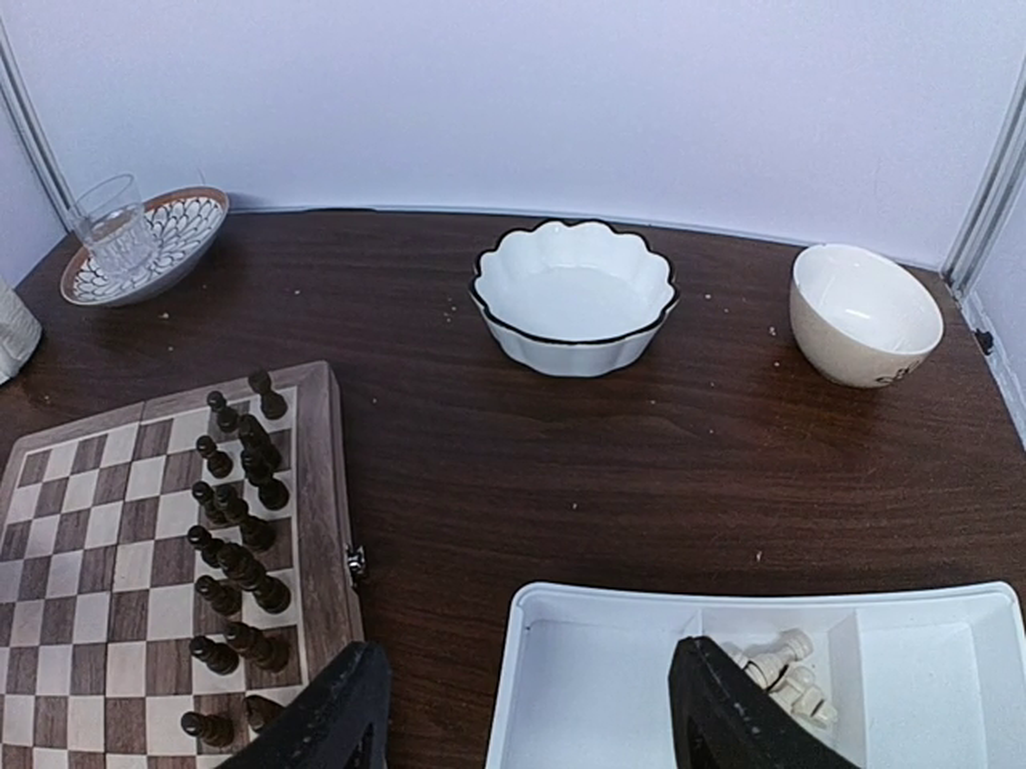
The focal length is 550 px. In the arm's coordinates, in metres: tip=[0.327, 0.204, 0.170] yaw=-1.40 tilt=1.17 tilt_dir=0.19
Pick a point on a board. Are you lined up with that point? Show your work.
Board: at (101, 607)
Where the gripper would land, going straight down: (548, 743)
Gap right in the image ≈ -0.244 m
Gap up in the image ≈ 0.038 m
Image right, in the arm's axes = (cos(yaw), sin(yaw)) = (cos(-1.40), sin(-1.40)) = (0.170, -0.985)
Image up, in the arm's axes = (-sin(yaw), cos(yaw)) = (0.985, 0.170)
Move = gap right × image right + gap up × image up = -0.244 × (0.170, -0.985) + 0.038 × (0.985, 0.170) = (-0.004, 0.247) m
Target = tip + move = (0.327, 0.204) + (-0.004, 0.247) = (0.323, 0.451) m
Length of the move = √((-0.004)² + 0.247²) = 0.247 m
Lined up (within 0.02 m)? 0.247 ≥ 0.02, so no
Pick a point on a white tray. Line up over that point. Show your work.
White tray: at (920, 672)
Where the gripper would land, going straight down: (548, 743)
Gap right in the image ≈ 0.199 m
Gap up in the image ≈ 0.003 m
Image right, in the arm's axes = (cos(yaw), sin(yaw)) = (cos(-1.40), sin(-1.40)) = (0.170, -0.985)
Image up, in the arm's axes = (-sin(yaw), cos(yaw)) = (0.985, 0.170)
Move = gap right × image right + gap up × image up = 0.199 × (0.170, -0.985) + 0.003 × (0.985, 0.170) = (0.037, -0.196) m
Target = tip + move = (0.327, 0.204) + (0.037, -0.196) = (0.364, 0.008) m
Length of the move = √(0.037² + (-0.196)²) = 0.199 m
Lined up to begin with (within 0.02 m)? 0.199 ≥ 0.02, so no
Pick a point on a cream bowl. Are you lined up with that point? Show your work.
Cream bowl: at (868, 321)
Where the gripper would land, going straight down: (548, 743)
Gap right in the image ≈ 0.255 m
Gap up in the image ≈ 0.251 m
Image right, in the arm's axes = (cos(yaw), sin(yaw)) = (cos(-1.40), sin(-1.40)) = (0.170, -0.985)
Image up, in the arm's axes = (-sin(yaw), cos(yaw)) = (0.985, 0.170)
Move = gap right × image right + gap up × image up = 0.255 × (0.170, -0.985) + 0.251 × (0.985, 0.170) = (0.291, -0.209) m
Target = tip + move = (0.327, 0.204) + (0.291, -0.209) = (0.618, -0.005) m
Length of the move = √(0.291² + (-0.209)²) = 0.358 m
Lined up (within 0.02 m)? 0.358 ≥ 0.02, so no
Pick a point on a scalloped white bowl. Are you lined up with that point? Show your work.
Scalloped white bowl: at (574, 297)
Where the gripper would land, going straight down: (548, 743)
Gap right in the image ≈ 0.031 m
Gap up in the image ≈ 0.298 m
Image right, in the arm's axes = (cos(yaw), sin(yaw)) = (cos(-1.40), sin(-1.40)) = (0.170, -0.985)
Image up, in the arm's axes = (-sin(yaw), cos(yaw)) = (0.985, 0.170)
Move = gap right × image right + gap up × image up = 0.031 × (0.170, -0.985) + 0.298 × (0.985, 0.170) = (0.299, 0.020) m
Target = tip + move = (0.327, 0.204) + (0.299, 0.020) = (0.626, 0.224) m
Length of the move = √(0.299² + 0.020²) = 0.300 m
Lined up (within 0.02 m)? 0.300 ≥ 0.02, so no
